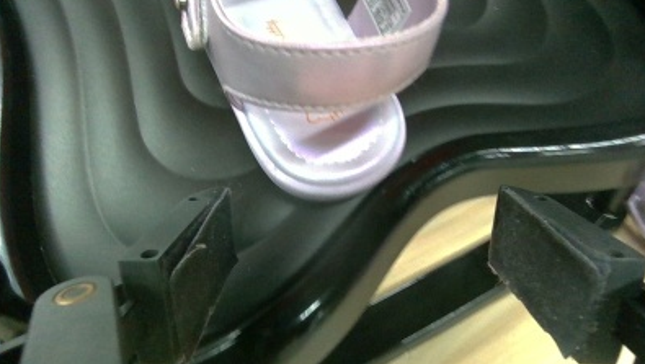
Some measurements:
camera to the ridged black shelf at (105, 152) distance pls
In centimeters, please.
around 13 cm
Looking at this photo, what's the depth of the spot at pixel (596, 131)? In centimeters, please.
around 12 cm
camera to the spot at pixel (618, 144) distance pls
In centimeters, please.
around 12 cm
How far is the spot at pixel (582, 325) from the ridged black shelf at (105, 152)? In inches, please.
around 6 in
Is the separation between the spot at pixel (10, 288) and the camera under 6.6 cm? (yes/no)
no
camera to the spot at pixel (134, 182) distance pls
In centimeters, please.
around 12 cm
